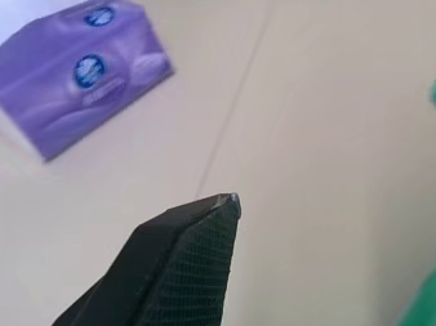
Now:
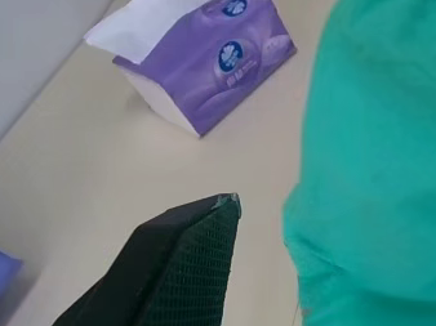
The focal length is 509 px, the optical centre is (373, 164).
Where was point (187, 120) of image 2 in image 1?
[29, 141]
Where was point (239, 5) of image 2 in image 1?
[105, 15]
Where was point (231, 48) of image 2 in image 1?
[91, 62]
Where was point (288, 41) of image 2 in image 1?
[164, 61]
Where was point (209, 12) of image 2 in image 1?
[67, 19]
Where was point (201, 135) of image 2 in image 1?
[47, 160]
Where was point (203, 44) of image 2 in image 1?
[55, 54]
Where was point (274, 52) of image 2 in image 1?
[145, 71]
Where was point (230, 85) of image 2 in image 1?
[87, 104]
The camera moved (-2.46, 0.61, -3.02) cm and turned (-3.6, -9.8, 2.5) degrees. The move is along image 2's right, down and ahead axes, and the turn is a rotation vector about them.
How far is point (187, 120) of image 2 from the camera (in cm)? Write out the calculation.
Same point in image 1: (29, 141)
Lens distortion: too large to triangulate
Depth by eye ≈ 38.9 cm
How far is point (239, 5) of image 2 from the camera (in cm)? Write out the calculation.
Same point in image 1: (105, 15)
Lens distortion: too large to triangulate
Depth by eye ≈ 40.2 cm
